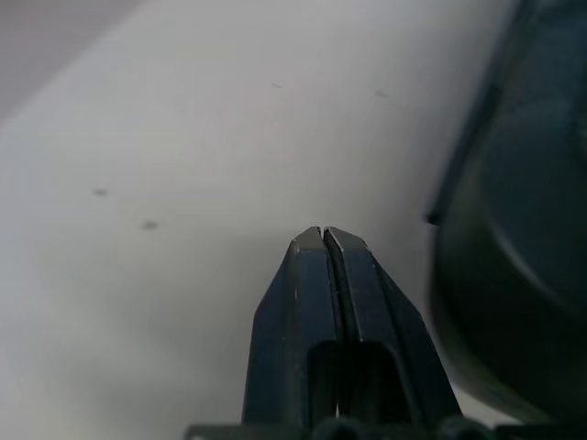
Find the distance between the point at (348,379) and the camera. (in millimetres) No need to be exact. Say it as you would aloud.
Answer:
Sixty-three millimetres
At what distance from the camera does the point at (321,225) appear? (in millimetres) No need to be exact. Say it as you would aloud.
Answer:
One hundred nine millimetres
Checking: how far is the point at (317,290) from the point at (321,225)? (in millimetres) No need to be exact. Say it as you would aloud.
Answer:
Forty-five millimetres
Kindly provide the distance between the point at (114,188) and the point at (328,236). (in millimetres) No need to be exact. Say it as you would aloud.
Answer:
Seventy-five millimetres
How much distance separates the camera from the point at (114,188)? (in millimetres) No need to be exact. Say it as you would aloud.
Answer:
One hundred sixteen millimetres
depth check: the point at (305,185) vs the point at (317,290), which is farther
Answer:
The point at (305,185)
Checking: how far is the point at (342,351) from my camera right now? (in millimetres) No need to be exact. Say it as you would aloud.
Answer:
Sixty-one millimetres
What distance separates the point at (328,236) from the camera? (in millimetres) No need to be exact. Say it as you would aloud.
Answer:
Eighty-three millimetres
